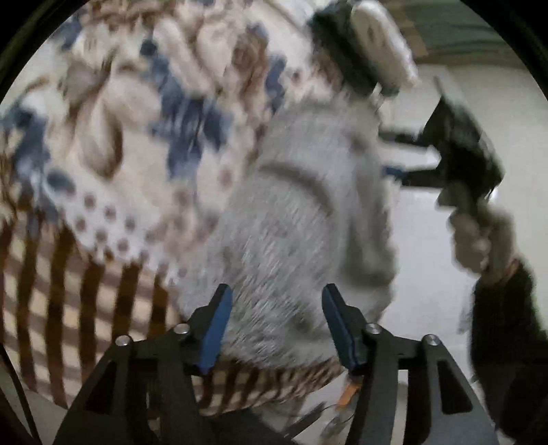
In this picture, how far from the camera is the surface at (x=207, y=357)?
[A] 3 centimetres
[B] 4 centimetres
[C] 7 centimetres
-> [C]
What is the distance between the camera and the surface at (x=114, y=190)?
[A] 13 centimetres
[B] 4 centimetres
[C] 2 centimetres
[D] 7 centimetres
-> [A]
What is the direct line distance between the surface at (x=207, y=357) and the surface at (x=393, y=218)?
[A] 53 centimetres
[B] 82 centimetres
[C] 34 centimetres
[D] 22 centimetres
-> [B]
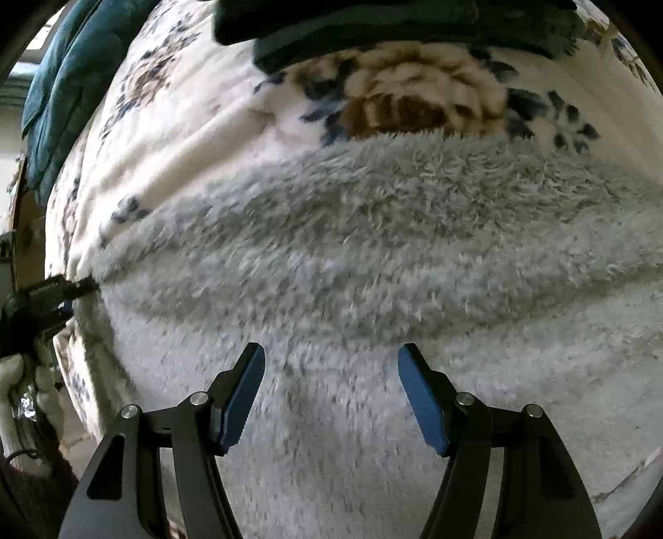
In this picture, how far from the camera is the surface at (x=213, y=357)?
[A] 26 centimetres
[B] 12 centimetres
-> [B]
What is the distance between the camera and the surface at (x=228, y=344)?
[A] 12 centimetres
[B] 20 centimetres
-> [A]
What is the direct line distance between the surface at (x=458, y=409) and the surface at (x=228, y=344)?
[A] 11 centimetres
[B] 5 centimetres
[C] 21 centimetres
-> [A]
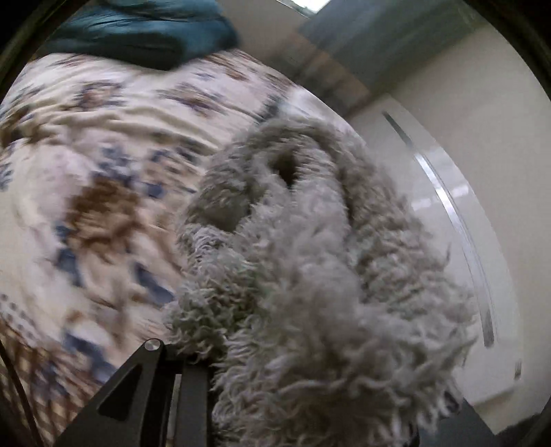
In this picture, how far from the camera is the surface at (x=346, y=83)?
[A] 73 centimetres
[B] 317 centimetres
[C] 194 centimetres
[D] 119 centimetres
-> [D]
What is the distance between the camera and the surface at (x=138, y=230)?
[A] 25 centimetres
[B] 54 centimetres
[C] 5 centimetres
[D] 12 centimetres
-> [A]
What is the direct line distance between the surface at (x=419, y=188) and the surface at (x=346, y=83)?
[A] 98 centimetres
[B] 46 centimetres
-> [A]
